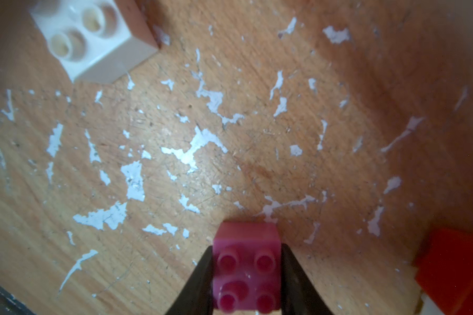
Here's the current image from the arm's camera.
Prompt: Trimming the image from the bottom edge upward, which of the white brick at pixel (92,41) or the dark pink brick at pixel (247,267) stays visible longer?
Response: The white brick.

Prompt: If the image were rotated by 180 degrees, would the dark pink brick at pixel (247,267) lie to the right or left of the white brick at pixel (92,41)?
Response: Left.

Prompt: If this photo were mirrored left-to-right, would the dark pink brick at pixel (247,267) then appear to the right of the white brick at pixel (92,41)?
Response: No.

